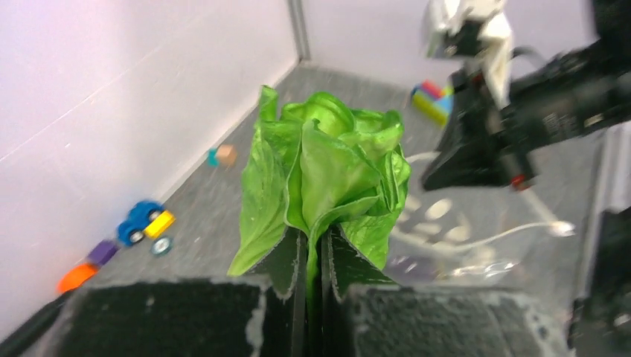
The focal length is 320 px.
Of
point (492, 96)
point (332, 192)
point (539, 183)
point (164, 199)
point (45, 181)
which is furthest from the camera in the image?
point (164, 199)

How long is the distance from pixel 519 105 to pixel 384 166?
6.34 inches

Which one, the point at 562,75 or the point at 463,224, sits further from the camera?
the point at 463,224

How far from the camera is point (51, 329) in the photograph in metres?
0.522

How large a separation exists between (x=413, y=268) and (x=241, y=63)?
0.572 m

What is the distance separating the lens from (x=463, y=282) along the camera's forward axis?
0.492m

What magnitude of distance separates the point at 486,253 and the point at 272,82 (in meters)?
0.640

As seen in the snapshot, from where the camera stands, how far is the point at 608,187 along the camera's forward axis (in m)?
0.553

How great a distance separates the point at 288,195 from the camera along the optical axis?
0.364ft

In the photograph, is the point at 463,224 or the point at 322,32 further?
the point at 322,32

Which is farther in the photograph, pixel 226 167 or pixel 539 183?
pixel 226 167

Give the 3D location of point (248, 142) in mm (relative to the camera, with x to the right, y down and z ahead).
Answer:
(-164, -83, 727)

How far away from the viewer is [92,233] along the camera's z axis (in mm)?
575

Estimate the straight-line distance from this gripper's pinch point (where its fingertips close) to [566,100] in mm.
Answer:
193

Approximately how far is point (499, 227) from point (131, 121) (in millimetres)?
661

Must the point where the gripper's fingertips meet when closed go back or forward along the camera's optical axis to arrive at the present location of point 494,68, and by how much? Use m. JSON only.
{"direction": "forward", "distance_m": 0.056}

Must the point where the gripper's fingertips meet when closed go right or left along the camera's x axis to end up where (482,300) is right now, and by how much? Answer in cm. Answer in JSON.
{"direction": "right", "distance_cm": 1.8}

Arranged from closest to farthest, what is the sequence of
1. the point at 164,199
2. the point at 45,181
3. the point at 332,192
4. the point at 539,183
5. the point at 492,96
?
1. the point at 332,192
2. the point at 492,96
3. the point at 45,181
4. the point at 539,183
5. the point at 164,199

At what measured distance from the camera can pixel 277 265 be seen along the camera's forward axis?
8.7 cm

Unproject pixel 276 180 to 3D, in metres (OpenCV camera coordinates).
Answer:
(-0.017, 0.000, 0.121)

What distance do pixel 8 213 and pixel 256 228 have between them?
1.763 feet

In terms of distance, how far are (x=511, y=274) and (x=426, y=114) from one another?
1.202ft

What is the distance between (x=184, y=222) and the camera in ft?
2.031

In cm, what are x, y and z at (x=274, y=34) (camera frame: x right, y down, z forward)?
(-11.3, -36.0, 79.6)

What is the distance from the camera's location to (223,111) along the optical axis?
0.742 meters

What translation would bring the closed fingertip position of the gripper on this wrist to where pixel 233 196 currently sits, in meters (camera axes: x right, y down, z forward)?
(-0.172, 0.016, 0.491)

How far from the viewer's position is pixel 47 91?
44.7cm
